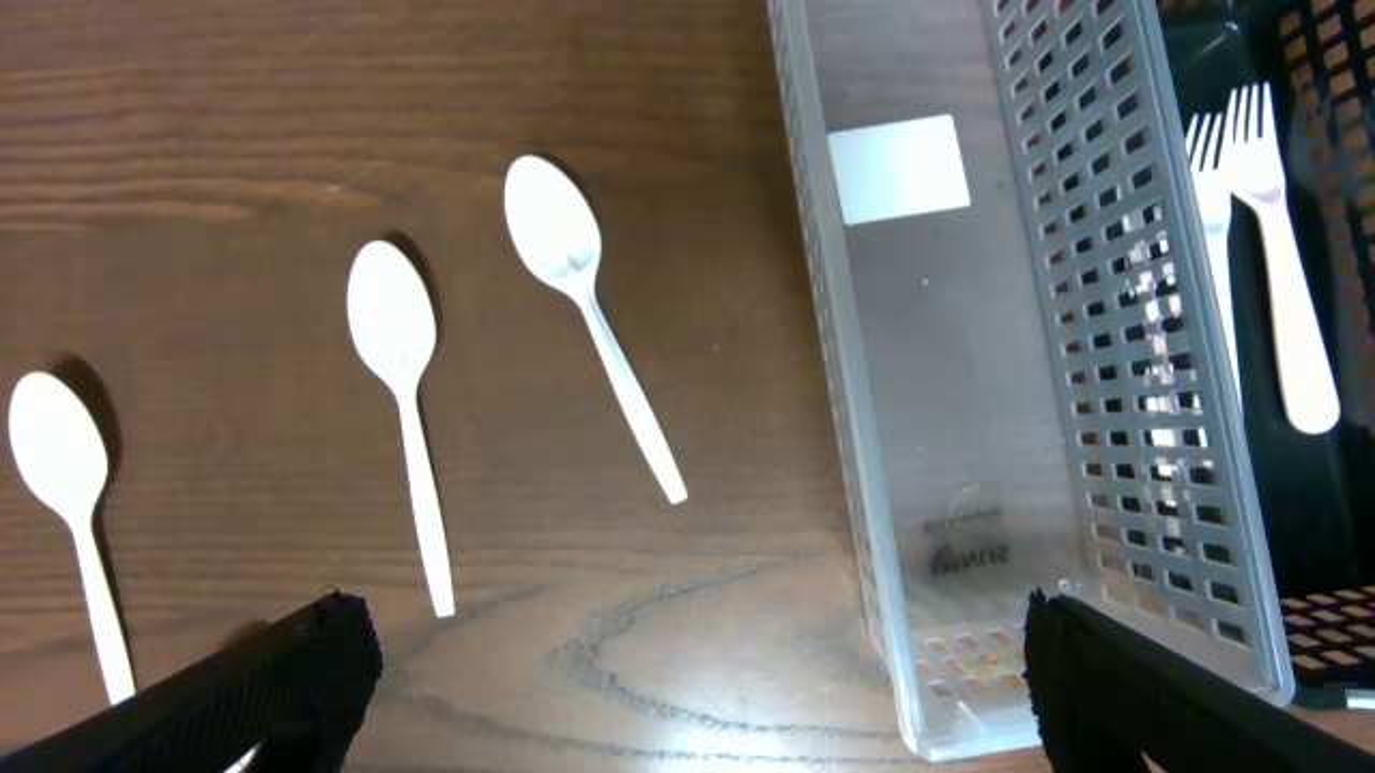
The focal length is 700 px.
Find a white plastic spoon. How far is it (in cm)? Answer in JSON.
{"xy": [54, 436], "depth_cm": 30.7}
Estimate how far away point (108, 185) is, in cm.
32.4
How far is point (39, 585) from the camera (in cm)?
31.0
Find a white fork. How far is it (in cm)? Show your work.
Location: (1253, 164)
Endpoints: (1238, 88), (1313, 432)
Span in the image = √((1313 − 1238)² + (432 − 88)²) = 352 px
Actual span ≈ 16.0 cm
Depth = focal length × actual span / span in the image = 700 × 16.0 / 352 = 31.8 cm
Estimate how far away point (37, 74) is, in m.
0.328
